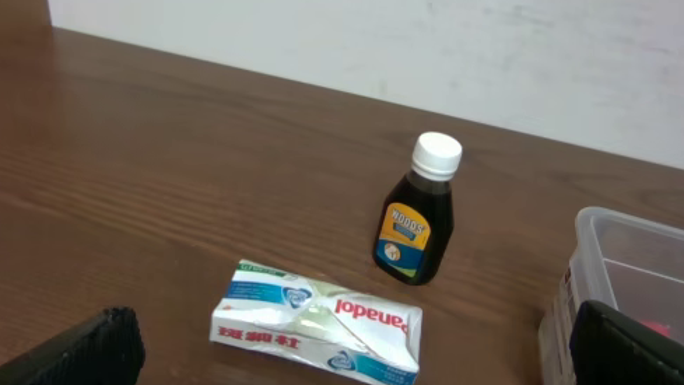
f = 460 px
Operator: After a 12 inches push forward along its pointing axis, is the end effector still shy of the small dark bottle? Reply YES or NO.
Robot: NO
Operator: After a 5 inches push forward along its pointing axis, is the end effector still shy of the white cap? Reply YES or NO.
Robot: YES
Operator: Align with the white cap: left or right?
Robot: right
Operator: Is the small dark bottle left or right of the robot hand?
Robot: right
